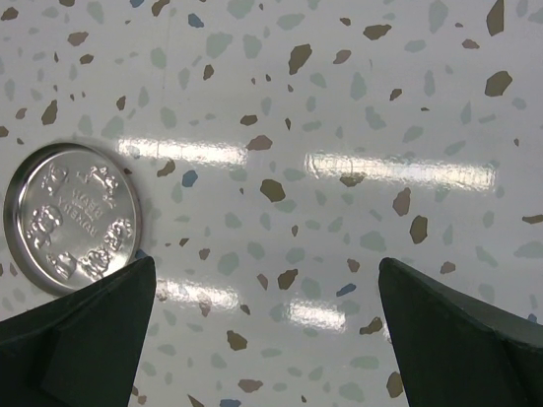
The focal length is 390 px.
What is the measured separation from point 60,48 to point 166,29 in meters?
0.104

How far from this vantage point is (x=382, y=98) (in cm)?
28.5

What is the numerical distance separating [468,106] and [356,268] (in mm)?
139

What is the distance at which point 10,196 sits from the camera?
0.352 metres

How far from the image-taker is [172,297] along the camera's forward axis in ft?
1.074

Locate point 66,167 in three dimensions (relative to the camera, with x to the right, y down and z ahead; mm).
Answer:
(-183, -32, 345)

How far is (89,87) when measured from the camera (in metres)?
0.341

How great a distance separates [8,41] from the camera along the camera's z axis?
359mm

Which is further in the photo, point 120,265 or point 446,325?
point 120,265

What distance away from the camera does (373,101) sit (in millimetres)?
287

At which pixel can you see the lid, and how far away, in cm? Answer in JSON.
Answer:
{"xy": [70, 218], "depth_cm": 34.6}

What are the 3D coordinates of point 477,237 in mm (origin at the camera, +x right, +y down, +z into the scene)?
(146, 24, 272)

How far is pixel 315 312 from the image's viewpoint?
0.300 m

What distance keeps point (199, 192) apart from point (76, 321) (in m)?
0.236

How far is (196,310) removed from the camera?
1.059 ft

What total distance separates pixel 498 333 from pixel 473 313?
13 millimetres

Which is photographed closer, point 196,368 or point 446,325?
point 446,325

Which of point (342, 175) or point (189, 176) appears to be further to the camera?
point (189, 176)
